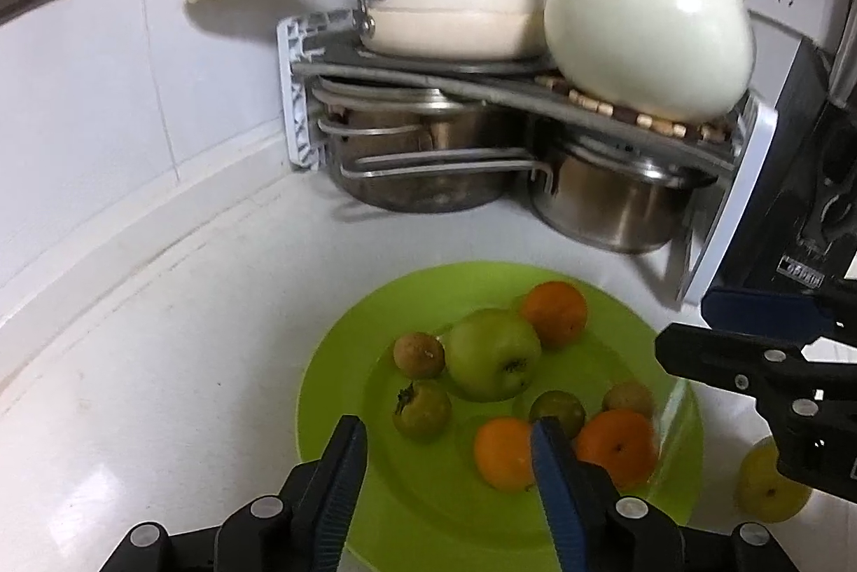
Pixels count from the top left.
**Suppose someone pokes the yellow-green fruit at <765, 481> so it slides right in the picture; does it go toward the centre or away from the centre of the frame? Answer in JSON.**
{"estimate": "away from the centre"}

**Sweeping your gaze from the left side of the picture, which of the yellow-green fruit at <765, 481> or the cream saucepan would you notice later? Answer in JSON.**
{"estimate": "the yellow-green fruit"}

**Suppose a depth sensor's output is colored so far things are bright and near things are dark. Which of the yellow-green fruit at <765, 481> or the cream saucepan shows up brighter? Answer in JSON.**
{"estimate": "the cream saucepan"}

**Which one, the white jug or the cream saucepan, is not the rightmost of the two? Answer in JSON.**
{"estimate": "the cream saucepan"}

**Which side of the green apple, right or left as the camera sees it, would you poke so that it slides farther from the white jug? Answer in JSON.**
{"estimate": "right"}

